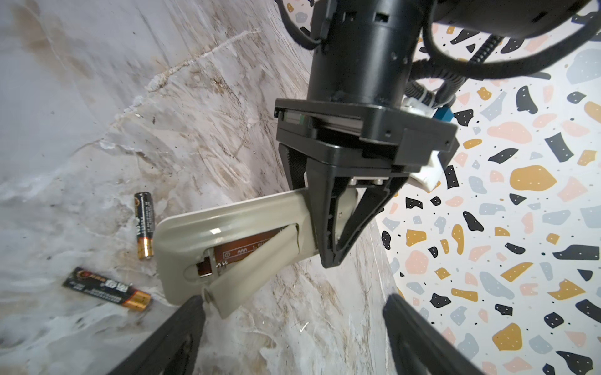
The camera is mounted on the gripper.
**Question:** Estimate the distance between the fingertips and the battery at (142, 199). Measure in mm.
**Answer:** 127

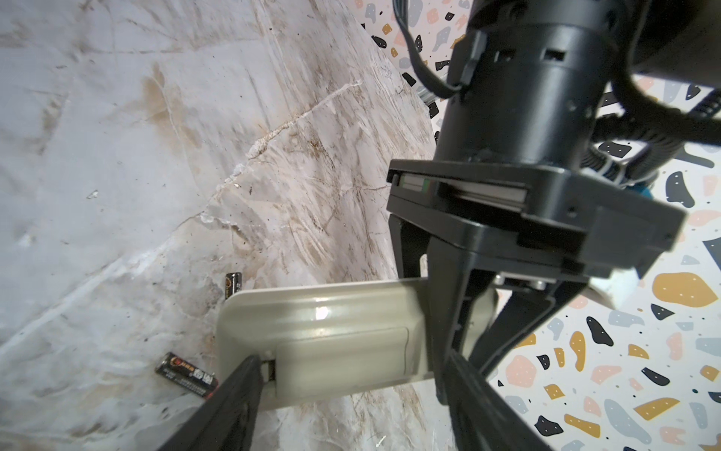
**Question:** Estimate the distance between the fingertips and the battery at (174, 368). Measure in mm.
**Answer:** 105

